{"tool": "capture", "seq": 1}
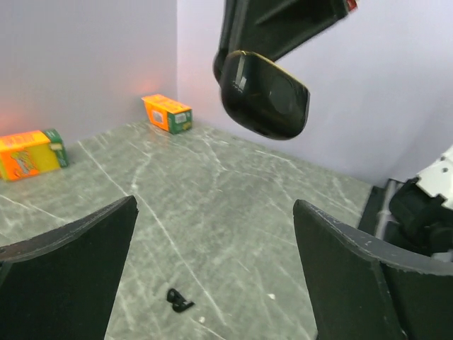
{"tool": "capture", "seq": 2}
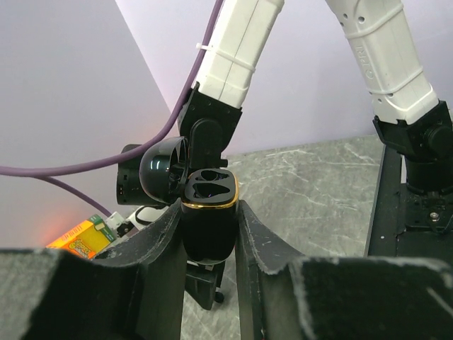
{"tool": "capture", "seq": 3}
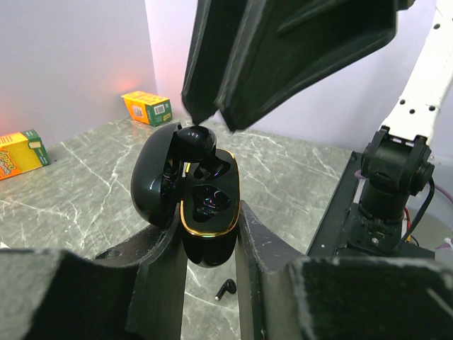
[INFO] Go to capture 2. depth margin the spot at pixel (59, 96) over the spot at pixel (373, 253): 14 inches
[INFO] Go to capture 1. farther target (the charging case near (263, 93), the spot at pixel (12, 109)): the spot at pixel (12, 109)
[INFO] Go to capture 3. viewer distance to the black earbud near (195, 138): 4 inches
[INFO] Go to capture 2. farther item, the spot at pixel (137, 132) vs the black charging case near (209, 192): the spot at pixel (137, 132)
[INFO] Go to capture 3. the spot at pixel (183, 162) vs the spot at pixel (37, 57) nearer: the spot at pixel (183, 162)
